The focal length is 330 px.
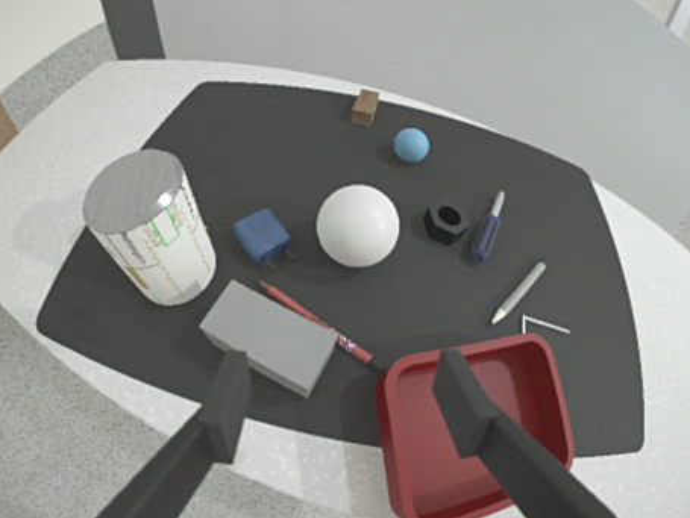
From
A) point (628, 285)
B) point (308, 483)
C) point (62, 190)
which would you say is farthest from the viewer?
point (628, 285)

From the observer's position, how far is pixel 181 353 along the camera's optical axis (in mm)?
223

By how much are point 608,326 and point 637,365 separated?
0.069 m

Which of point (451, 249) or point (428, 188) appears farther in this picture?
point (428, 188)

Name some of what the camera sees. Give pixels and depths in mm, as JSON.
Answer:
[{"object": "can", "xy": [152, 226], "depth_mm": 165}, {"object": "pencil", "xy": [341, 338], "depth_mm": 241}, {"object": "block", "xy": [270, 337], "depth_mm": 200}, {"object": "ball", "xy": [358, 226], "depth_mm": 232}, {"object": "tray", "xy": [429, 443], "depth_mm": 208}, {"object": "pen", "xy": [520, 290], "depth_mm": 282}]

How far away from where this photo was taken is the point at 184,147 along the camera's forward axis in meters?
0.347

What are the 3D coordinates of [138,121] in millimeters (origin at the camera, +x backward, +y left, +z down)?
(-375, 292, -205)

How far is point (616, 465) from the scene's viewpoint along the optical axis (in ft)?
0.661

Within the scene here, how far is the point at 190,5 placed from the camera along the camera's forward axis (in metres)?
0.557

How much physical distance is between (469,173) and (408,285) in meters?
0.188

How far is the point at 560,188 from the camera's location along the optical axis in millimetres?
397

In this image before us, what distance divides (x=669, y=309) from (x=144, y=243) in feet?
2.096

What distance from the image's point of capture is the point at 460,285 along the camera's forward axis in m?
0.287

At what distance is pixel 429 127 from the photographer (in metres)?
0.417

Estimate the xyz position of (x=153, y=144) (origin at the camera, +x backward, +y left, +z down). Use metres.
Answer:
(-0.348, 0.240, -0.151)

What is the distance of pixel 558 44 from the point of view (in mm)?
429

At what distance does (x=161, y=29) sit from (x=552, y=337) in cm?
103.7

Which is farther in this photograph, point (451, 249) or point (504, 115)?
point (504, 115)
